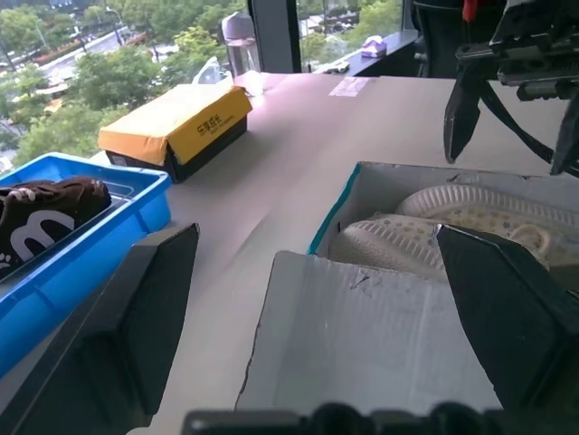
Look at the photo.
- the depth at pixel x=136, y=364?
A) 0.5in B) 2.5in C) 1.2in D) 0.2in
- B
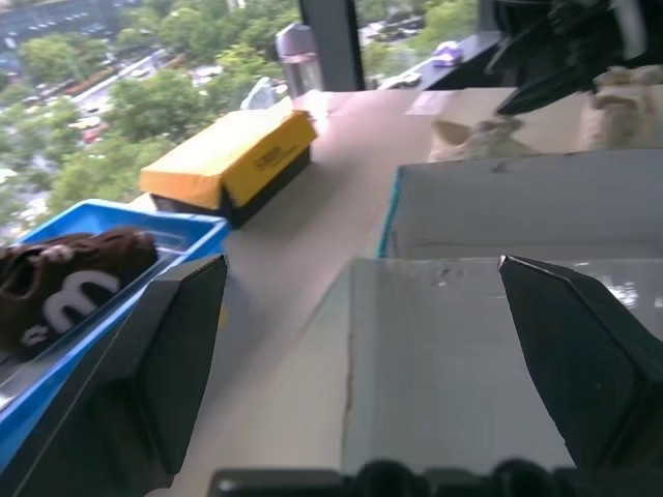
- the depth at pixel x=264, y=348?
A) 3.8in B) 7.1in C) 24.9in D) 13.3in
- D
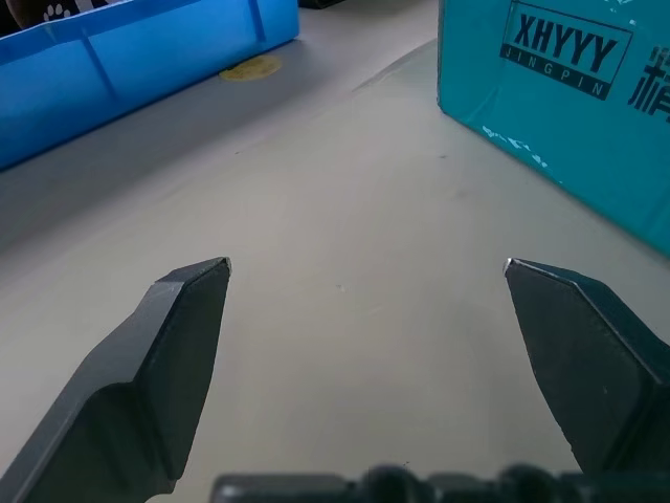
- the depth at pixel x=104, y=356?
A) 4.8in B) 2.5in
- B
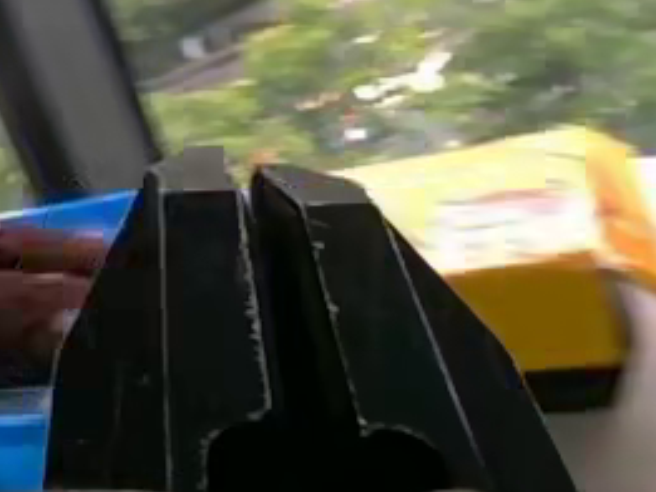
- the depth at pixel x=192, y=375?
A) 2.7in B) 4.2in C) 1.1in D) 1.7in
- A
